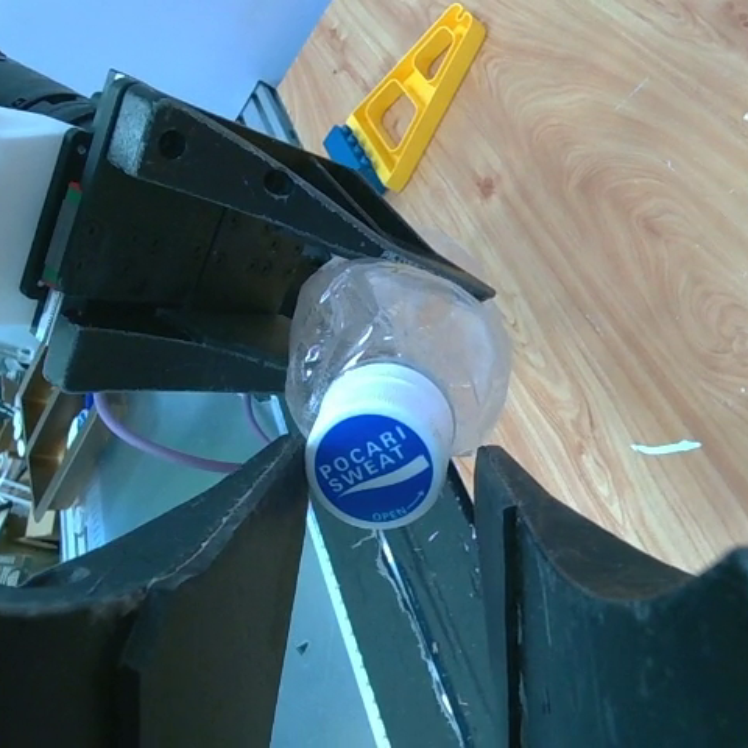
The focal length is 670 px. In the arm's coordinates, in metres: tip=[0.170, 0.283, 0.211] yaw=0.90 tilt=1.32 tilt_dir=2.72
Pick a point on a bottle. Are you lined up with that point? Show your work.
Bottle: pixel (396, 385)
Spot straight below the gripper: (388, 451)
Error right in the picture ~ 0.010 m
Error up in the picture ~ 0.012 m
Picture right, in the arm's axes = (cos(yaw), sin(yaw)) = (cos(0.90), sin(0.90)) = (0.622, 0.783)
Picture up, in the arm's axes = (-sin(yaw), cos(yaw)) = (-0.783, 0.622)
Move = error right * picture right + error up * picture up = 0.010 * (0.622, 0.783) + 0.012 * (-0.783, 0.622) = (-0.003, 0.015) m
Goal = tip + move = (0.170, 0.283) + (-0.003, 0.015) = (0.167, 0.298) m
Length of the move = sqrt((-0.003)**2 + 0.015**2) = 0.015 m
Lined up (within 0.02 m)? 0.015 < 0.02, so yes
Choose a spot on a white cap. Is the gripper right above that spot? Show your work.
White cap: pixel (382, 427)
Spot straight below the gripper: (388, 451)
Error right in the picture ~ 0.012 m
Error up in the picture ~ 0.001 m
Picture right, in the arm's axes = (cos(yaw), sin(yaw)) = (cos(0.90), sin(0.90)) = (0.622, 0.783)
Picture up, in the arm's axes = (-sin(yaw), cos(yaw)) = (-0.783, 0.622)
Move = error right * picture right + error up * picture up = 0.012 * (0.622, 0.783) + 0.001 * (-0.783, 0.622) = (0.007, 0.010) m
Goal = tip + move = (0.170, 0.283) + (0.007, 0.010) = (0.177, 0.293) m
Length of the move = sqrt(0.007**2 + 0.010**2) = 0.012 m
Lined up (within 0.02 m)? 0.012 < 0.02, so yes
